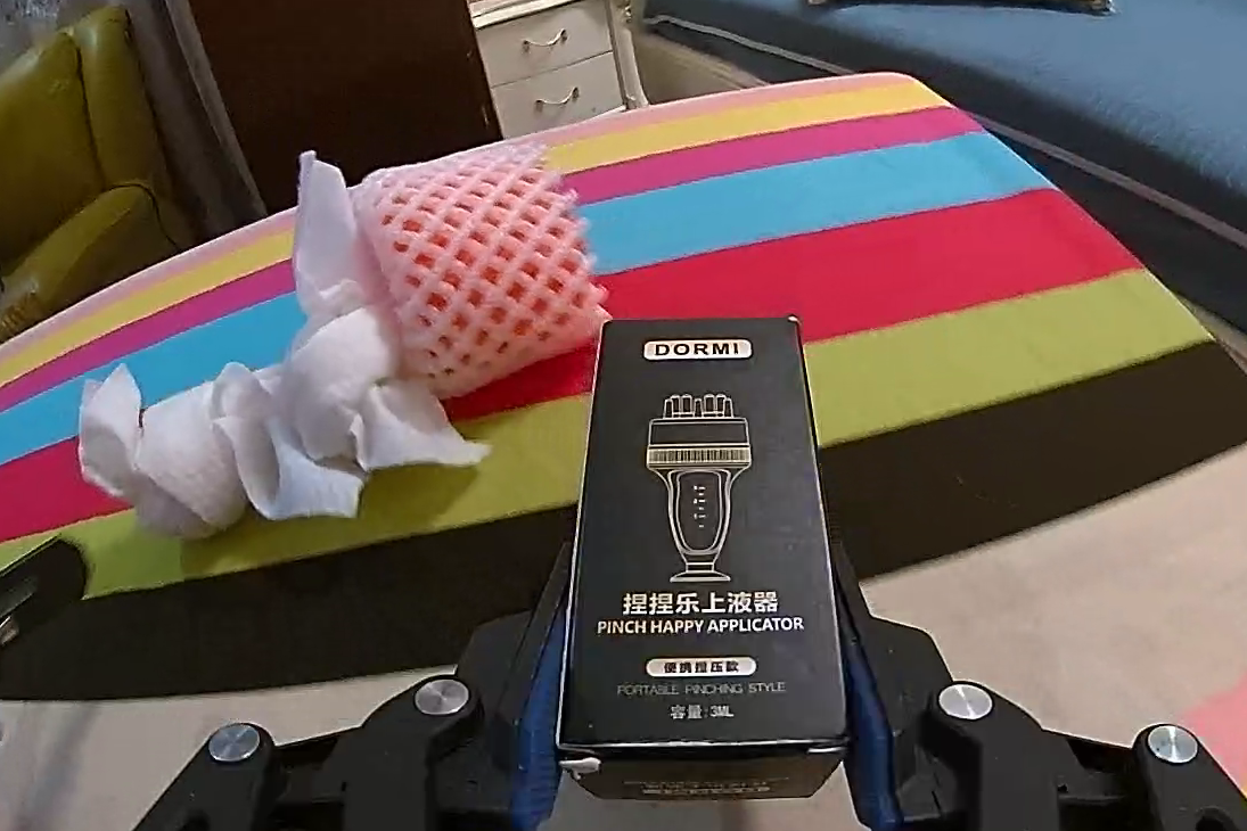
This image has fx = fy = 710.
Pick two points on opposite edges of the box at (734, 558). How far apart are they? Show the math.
Real size ≈ 3.8 cm
Edges: (573, 561), (829, 557)
Size in the image = sqrt((829 - 573)^2 + (561 - 557)^2) = 256 px
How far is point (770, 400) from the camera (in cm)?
12.2
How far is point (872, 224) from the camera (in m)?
0.276
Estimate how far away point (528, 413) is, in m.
0.219
